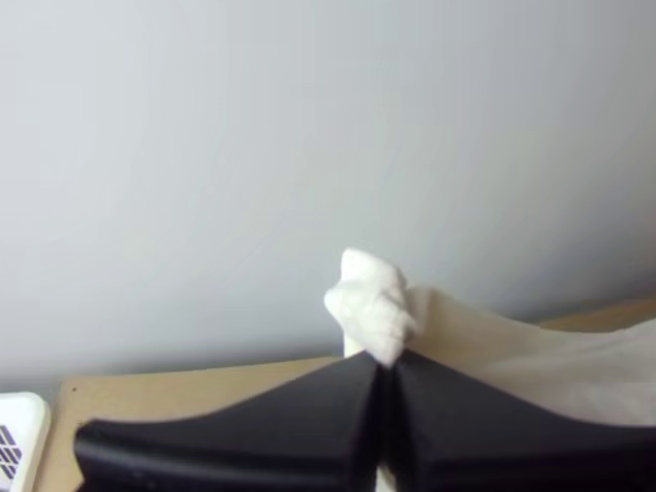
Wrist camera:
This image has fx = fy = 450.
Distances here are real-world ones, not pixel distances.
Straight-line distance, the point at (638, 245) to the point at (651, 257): 0.065 m.
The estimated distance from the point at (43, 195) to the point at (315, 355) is 0.490 m.
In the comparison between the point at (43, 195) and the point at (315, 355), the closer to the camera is the point at (43, 195).
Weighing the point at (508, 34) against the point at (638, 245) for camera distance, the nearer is the point at (508, 34).
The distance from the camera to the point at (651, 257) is 0.763 m.
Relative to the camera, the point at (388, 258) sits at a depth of 0.663 m.
